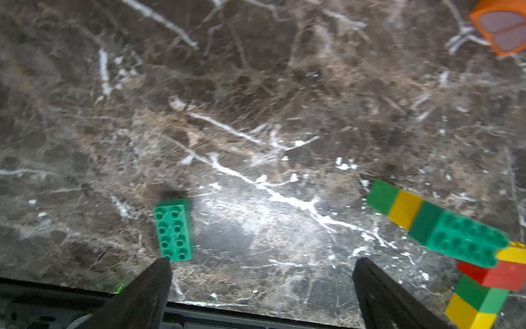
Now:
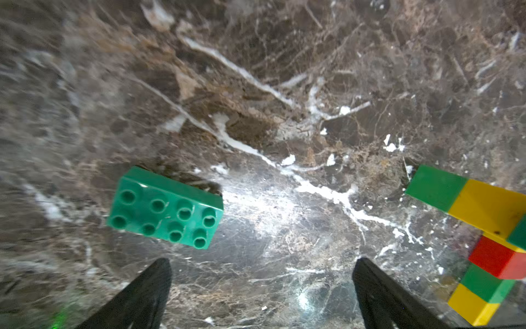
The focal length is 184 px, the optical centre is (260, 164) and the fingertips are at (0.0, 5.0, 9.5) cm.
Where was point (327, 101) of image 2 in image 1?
[284, 138]
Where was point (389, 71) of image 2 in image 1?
[330, 114]
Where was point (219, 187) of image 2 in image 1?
[215, 197]
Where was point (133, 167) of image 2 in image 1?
[164, 186]
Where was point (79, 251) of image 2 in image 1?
[135, 236]
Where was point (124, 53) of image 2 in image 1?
[160, 125]
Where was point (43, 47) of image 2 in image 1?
[124, 127]
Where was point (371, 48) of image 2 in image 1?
[312, 101]
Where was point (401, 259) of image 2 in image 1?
[376, 261]
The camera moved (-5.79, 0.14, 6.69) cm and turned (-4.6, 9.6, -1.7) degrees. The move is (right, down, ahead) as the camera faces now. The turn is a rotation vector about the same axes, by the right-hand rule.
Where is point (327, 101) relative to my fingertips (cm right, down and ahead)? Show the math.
In image 1: (284, 138)
Lens distortion: small
Corrected for the turn = (284, 138) rotated by (4.6, -9.6, 1.7) degrees = (254, 123)
Parallax in x = 254 - 327 = -73 px
Pixels from centre = 254 - 260 = -6 px
Depth = (focal length × move right - pixels from centre × move ahead) / parallax = (184 × (-5.79) - (-6) × 6.69) / (-73) = (-1065.36 - (-40.14)) / (-73) = -1025.22 / (-73) = 14.0 cm
Right of the camera ≈ 5.1 cm
Down from the camera ≈ -4.5 cm
From the fingertips = (right, down, depth) - fingertips = (5.1, -4.5, 14.0) - (0.0, 5.0, 9.5) = (5.1, -9.5, 4.5) cm
Is that point where the fingertips would close? no
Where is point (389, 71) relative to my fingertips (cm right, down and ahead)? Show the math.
In image 1: (330, 114)
Lens distortion: small
Corrected for the turn = (330, 114) rotated by (4.6, -9.6, 1.7) degrees = (299, 102)
Parallax in x = 299 - 389 = -90 px
Pixels from centre = 299 - 260 = 39 px
Depth = (focal length × move right - pixels from centre × move ahead) / parallax = (184 × (-5.79) - 39 × 6.69) / (-90) = (-1065.36 - 260.91) / (-90) = -1326.27 / (-90) = 14.7 cm
Right of the camera ≈ 10.3 cm
Down from the camera ≈ -7.0 cm
From the fingertips = (right, down, depth) - fingertips = (10.3, -7.0, 14.7) - (0.0, 5.0, 9.5) = (10.3, -12.0, 5.2) cm
Is that point where the fingertips would close? no
